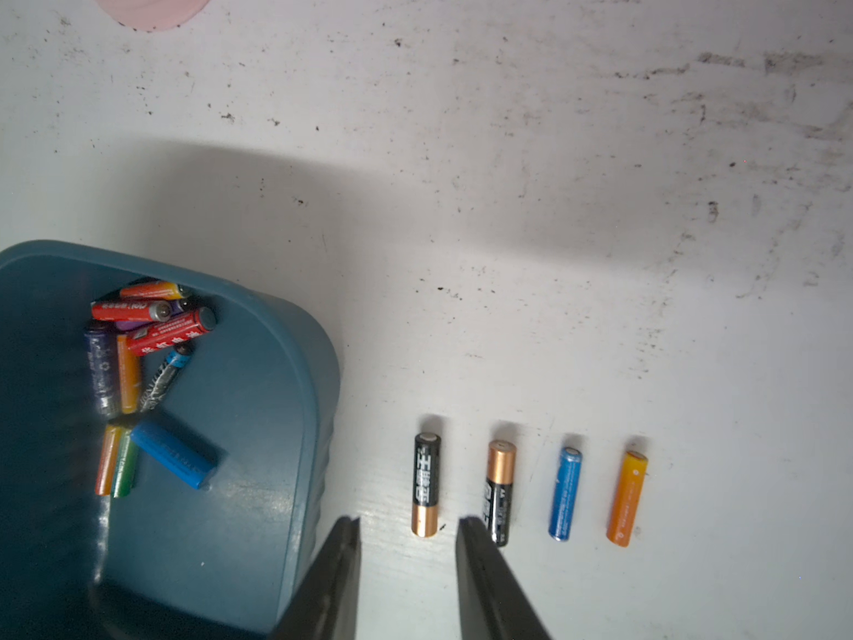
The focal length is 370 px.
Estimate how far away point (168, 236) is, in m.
0.208
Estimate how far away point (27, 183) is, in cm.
21.7
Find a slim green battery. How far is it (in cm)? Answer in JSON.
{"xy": [129, 451], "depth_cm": 21.9}
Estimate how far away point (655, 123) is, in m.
0.169
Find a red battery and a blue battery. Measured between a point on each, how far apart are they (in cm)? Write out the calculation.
Red battery: pixel (154, 337), depth: about 20.1 cm
Blue battery: pixel (568, 474), depth: about 18.2 cm
Difference in the image plane: about 22.5 cm
Depth difference = 20.1 - 18.2 = 1.9 cm
Straight-line distance = sqrt(difference in the image plane^2 + depth difference^2) = sqrt(22.5^2 + 1.9^2) = 22.6 cm
